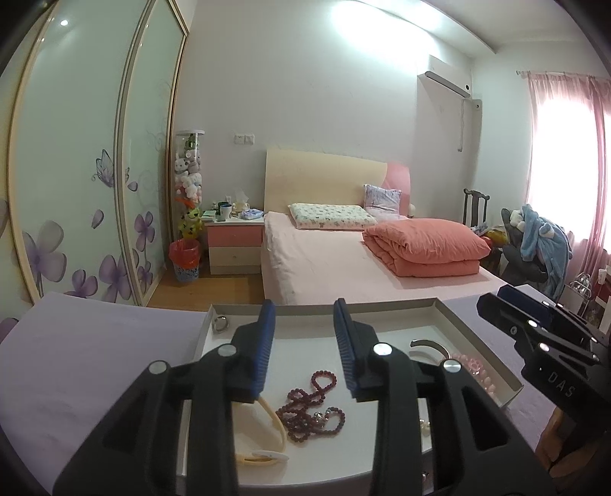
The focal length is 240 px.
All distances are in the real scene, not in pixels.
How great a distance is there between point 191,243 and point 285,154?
1.095 meters

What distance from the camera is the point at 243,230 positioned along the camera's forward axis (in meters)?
1.756

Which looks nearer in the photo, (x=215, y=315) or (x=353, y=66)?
(x=215, y=315)

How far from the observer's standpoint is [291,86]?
1.743 m

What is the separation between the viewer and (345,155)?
207.4 centimetres

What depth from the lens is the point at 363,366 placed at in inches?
2.94

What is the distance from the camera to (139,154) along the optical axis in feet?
3.818

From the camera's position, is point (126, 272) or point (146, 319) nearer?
point (146, 319)

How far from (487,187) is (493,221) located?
43.8 cm

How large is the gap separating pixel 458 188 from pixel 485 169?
0.480m

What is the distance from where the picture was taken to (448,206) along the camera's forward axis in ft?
8.320

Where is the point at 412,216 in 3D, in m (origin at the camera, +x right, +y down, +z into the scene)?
(1.169, -0.351, 2.346)

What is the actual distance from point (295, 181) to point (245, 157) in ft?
1.604

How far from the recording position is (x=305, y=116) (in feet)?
6.153

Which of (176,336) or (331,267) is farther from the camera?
(331,267)

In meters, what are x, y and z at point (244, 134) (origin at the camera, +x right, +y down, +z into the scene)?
(-0.524, -0.999, 1.823)

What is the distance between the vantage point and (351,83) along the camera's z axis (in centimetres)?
182.3
